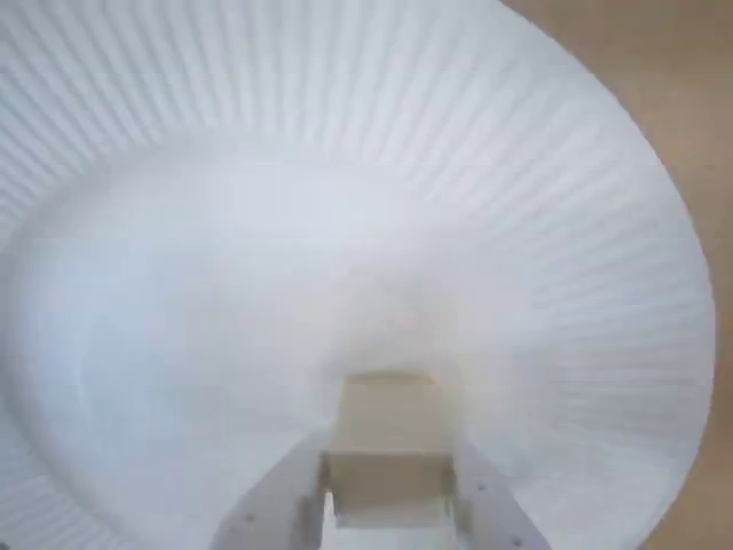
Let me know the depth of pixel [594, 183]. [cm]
Relative to the camera, pixel [594, 183] sits at a depth of 8 cm.

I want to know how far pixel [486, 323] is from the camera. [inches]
Seen from the camera, pixel [486, 323] lies at a depth of 4 in.

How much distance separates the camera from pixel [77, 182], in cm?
From where the picture was taken, pixel [77, 182] is about 8 cm away.

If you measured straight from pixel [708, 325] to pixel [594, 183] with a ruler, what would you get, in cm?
A straight line from pixel [708, 325] to pixel [594, 183] would be 4 cm long.

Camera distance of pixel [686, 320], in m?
Along the camera's viewing axis, pixel [686, 320] is 0.09 m out.

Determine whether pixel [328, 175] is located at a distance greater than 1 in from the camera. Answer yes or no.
yes

